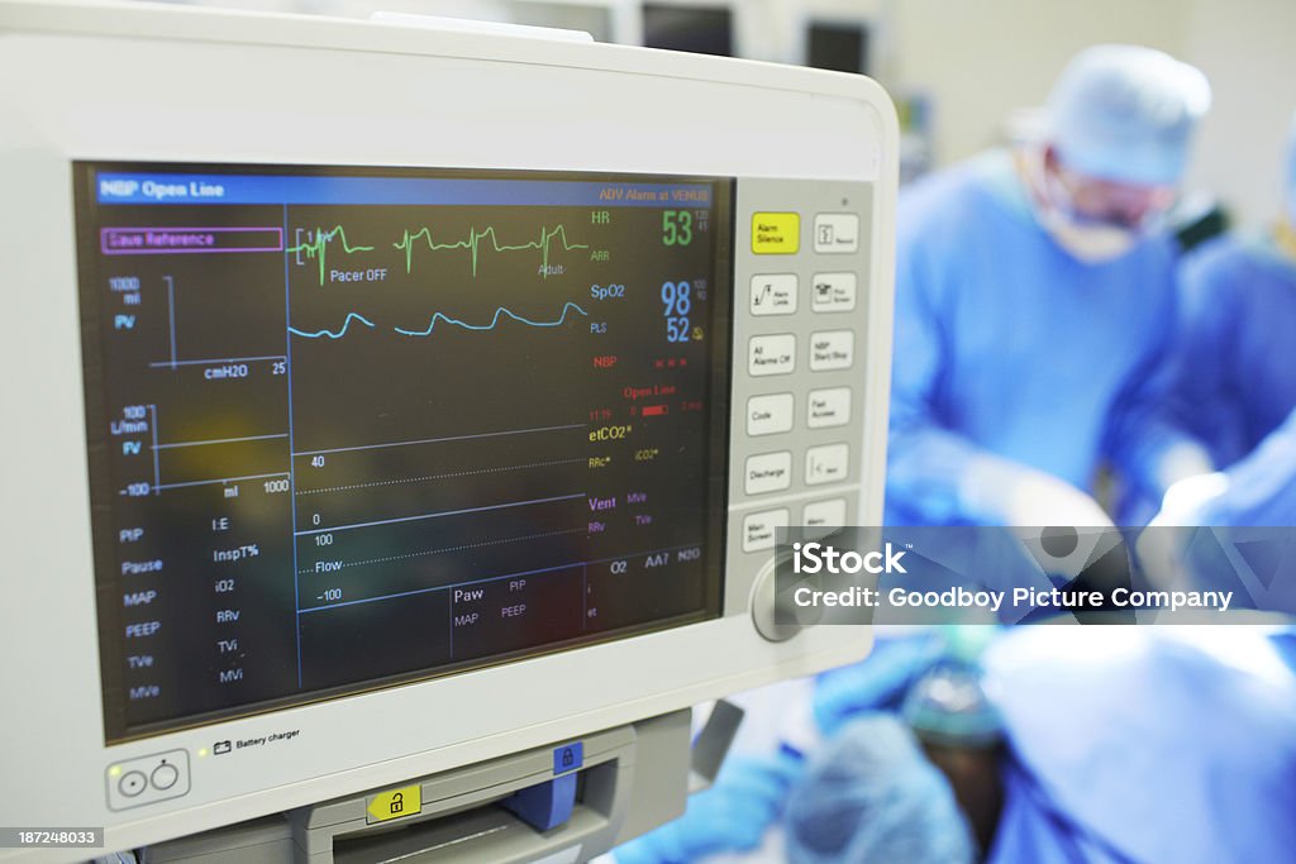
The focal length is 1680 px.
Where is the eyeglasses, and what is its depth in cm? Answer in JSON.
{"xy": [1110, 200], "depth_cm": 207.5}
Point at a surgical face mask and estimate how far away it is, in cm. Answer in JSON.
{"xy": [1071, 222], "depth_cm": 210.3}
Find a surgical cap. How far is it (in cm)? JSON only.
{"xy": [1127, 114], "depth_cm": 201.4}
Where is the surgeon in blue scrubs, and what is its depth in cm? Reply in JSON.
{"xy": [1046, 306], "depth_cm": 213.4}
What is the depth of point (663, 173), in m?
1.160
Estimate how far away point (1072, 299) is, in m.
2.138
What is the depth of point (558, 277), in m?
1.145
